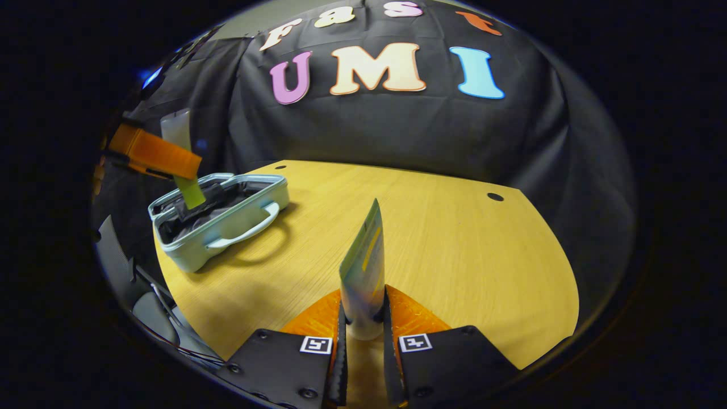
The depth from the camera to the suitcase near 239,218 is 11 in.
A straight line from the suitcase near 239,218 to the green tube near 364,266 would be 11 in long.
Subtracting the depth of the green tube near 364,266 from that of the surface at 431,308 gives 4 in.
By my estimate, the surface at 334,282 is 9 in from the camera.
